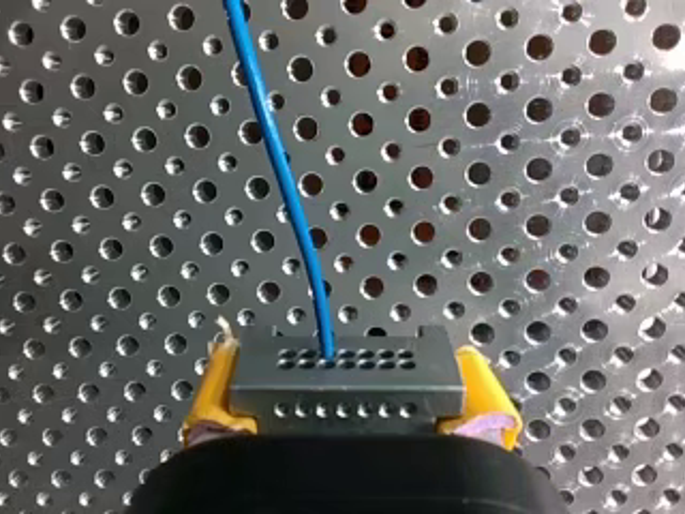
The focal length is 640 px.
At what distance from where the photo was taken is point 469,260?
237 mm

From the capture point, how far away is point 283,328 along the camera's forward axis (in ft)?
0.823

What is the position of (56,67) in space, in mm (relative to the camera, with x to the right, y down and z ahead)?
(-104, -69, 238)

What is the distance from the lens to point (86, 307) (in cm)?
25.6

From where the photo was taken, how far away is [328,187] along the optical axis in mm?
236

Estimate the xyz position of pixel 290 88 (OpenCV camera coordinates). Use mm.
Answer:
(-18, -59, 229)

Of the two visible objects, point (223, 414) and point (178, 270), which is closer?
point (223, 414)

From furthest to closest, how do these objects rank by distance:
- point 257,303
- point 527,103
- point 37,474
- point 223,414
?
point 37,474, point 257,303, point 527,103, point 223,414

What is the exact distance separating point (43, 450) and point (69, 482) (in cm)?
1.8

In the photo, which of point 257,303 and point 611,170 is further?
point 257,303

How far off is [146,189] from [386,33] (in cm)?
10.5

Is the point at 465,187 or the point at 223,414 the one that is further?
the point at 465,187

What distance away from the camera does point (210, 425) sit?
0.370 ft

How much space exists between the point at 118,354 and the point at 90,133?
0.287ft

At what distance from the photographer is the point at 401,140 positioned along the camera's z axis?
9.02 inches

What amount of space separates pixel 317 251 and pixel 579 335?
0.102m

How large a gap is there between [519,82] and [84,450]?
0.227 meters

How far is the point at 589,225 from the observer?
0.762 feet

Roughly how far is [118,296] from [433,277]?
0.410 feet

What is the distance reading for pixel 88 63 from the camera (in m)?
0.234

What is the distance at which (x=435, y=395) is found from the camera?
0.110 meters

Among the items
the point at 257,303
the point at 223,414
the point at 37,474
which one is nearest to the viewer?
the point at 223,414

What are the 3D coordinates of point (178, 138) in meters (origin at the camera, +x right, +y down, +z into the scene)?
(-0.060, -0.043, 0.237)
